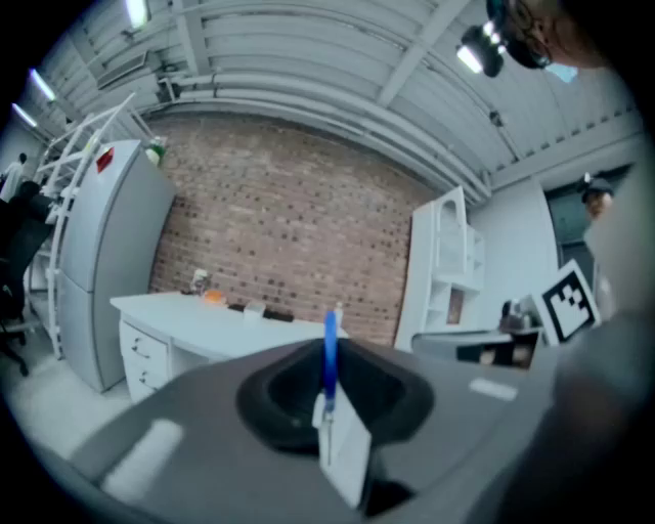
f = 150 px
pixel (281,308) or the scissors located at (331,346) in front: The scissors located at (331,346).
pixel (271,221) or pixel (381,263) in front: Pixel (271,221).
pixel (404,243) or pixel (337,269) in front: Pixel (337,269).
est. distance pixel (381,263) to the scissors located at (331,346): 1.28 m.
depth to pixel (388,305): 1.28 m.
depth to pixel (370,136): 1.24 m.
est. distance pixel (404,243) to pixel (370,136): 1.11 m.
